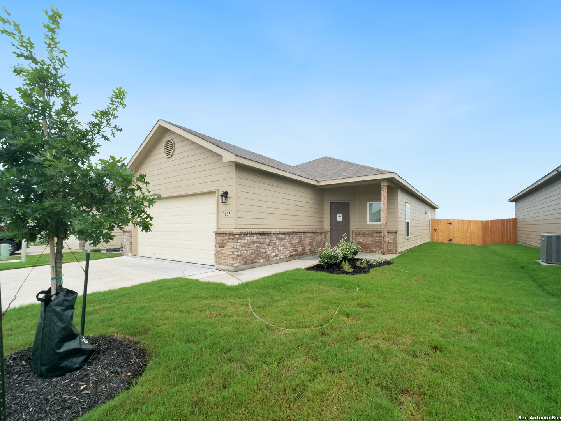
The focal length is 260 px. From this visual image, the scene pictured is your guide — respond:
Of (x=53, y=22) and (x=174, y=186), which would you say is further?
(x=174, y=186)

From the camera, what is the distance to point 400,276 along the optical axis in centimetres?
643

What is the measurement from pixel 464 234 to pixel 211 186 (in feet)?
63.9

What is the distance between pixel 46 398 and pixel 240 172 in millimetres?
6211

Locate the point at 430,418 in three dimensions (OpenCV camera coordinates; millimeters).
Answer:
(1060, 1461, 1771)

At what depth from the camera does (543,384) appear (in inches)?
82.7

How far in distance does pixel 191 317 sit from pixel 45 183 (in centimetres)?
241

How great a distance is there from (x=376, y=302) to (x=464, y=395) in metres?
2.33

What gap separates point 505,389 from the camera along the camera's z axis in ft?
6.68

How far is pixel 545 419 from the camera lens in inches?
69.9

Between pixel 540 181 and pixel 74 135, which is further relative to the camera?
pixel 540 181

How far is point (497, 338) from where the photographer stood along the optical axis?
9.60 ft

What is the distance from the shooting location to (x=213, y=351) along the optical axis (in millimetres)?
2740

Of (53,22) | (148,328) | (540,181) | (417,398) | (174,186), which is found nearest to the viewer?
(417,398)

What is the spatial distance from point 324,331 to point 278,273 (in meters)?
3.53

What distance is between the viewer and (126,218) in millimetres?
2695

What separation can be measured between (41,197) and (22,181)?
0.63 feet

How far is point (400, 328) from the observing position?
3.25 metres

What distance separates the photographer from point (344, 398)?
78.4 inches

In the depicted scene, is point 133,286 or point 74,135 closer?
point 74,135

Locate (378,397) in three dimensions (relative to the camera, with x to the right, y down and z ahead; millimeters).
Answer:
(779, 1473, 2002)

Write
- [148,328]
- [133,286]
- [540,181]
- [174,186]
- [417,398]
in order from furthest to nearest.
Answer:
[540,181], [174,186], [133,286], [148,328], [417,398]

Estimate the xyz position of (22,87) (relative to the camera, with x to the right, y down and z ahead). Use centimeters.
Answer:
(-232, -111, 238)
